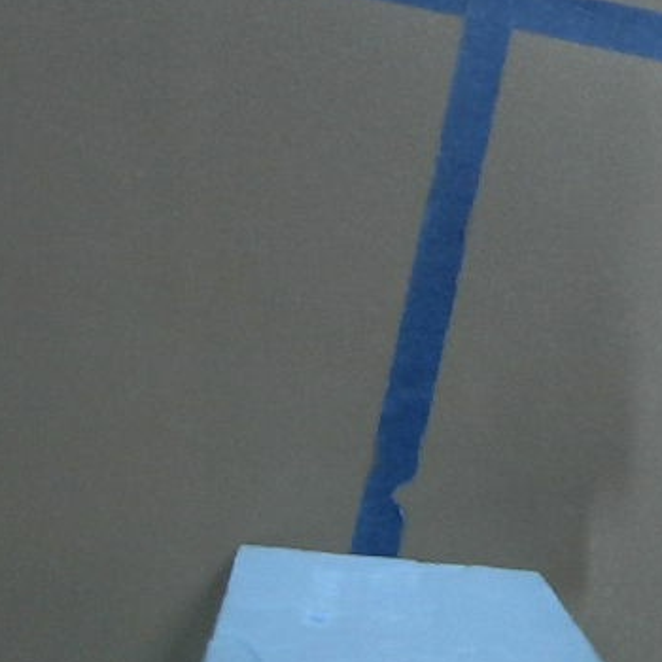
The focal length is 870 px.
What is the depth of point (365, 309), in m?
0.178
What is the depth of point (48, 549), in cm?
17.5
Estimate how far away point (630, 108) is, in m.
0.181
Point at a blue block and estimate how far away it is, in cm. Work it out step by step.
Position in the image: (316, 627)
Opposite edges: (218, 625), (574, 625)
Size in pixels = 574 - 218 = 356 px
True size ≈ 6.0 cm
Distance from the camera = focal length * true size / size in pixels = 870 * 6.0 / 356 = 14.7 cm
